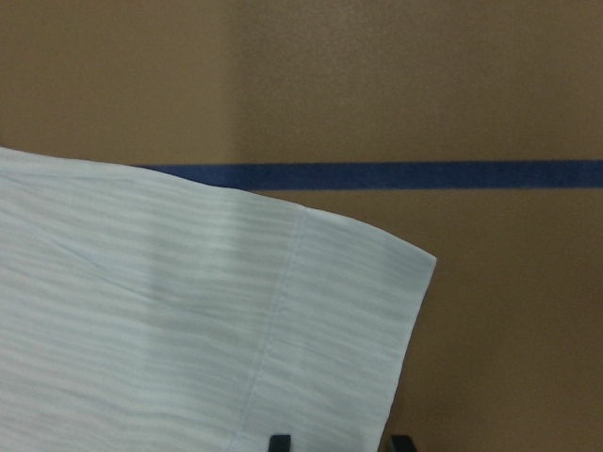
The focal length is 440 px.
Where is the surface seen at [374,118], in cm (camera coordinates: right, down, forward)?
(2.6, -3.9, 15.9)

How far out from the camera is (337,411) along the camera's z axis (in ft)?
0.516

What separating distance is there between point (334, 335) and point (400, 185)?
0.060 meters

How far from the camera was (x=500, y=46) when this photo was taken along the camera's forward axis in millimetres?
156

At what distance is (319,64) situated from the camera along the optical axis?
6.34 inches

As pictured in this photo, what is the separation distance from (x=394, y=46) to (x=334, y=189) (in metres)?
0.056

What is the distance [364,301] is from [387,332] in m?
0.014

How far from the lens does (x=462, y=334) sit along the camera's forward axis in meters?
0.156

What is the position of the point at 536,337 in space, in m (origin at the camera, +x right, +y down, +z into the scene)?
(0.083, 0.040, 0.154)

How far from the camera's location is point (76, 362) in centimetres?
16.5

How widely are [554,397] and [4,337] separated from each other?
0.680 feet

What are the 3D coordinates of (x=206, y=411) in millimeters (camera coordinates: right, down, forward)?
(-35, 69, 160)

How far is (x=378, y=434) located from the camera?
0.156 metres

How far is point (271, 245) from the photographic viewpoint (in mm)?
162

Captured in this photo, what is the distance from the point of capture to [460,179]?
0.157 metres

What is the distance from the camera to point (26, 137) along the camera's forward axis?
0.170m

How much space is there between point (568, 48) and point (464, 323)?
0.105 m

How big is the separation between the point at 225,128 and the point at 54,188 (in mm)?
70
